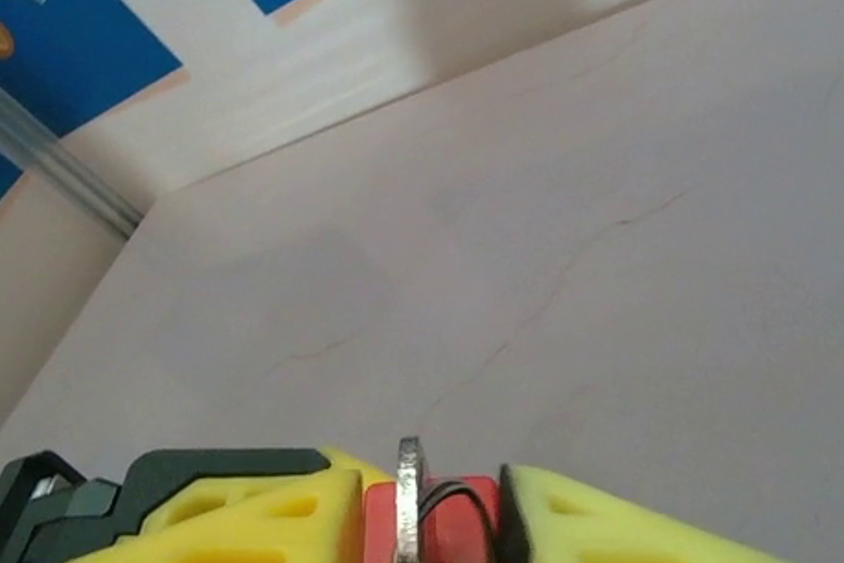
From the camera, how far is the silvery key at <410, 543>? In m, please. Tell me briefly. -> Roughly 0.087 metres.
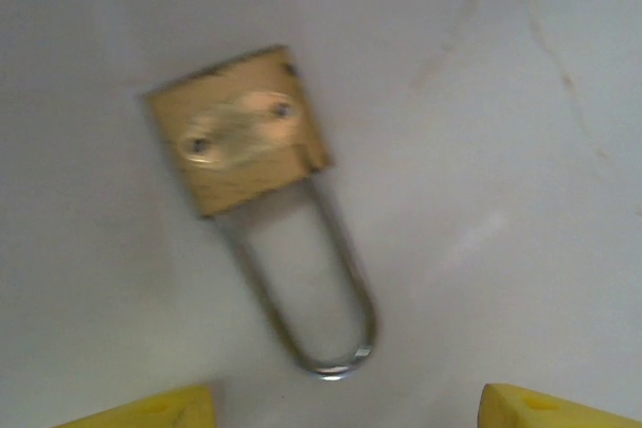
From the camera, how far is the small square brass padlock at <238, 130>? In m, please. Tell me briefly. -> Roughly 0.080 metres.
